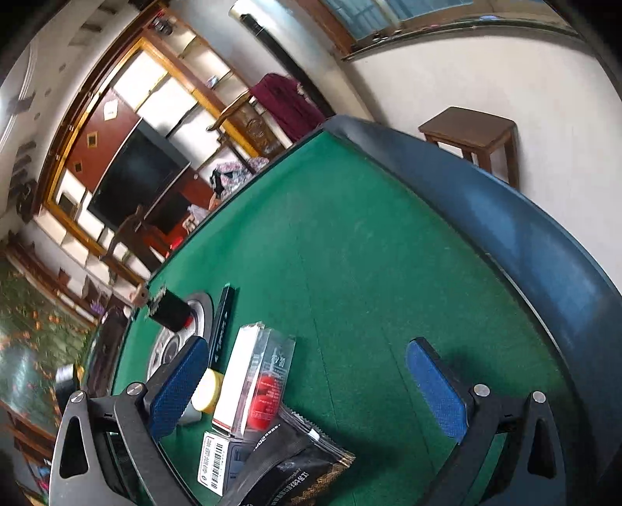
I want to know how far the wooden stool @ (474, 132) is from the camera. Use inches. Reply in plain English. 22.2 inches from the camera.
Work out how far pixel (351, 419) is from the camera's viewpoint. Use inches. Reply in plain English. It's 5.1 inches away.
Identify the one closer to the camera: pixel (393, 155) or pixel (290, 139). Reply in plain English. Pixel (393, 155) is the nearer one.
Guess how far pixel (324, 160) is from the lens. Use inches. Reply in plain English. Close to 15.2 inches.
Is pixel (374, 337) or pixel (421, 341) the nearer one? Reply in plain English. Looks like pixel (421, 341).
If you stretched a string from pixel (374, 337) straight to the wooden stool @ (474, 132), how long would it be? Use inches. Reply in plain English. The distance is about 33.0 inches.
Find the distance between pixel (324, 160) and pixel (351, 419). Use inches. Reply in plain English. Just about 15.1 inches.
